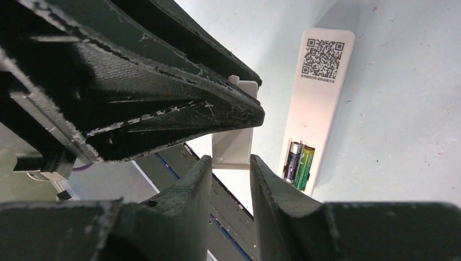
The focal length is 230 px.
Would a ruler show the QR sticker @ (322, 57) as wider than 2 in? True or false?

false

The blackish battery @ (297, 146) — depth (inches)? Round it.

8 in

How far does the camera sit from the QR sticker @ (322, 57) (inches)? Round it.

7 in

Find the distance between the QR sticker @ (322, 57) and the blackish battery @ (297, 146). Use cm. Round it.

8 cm

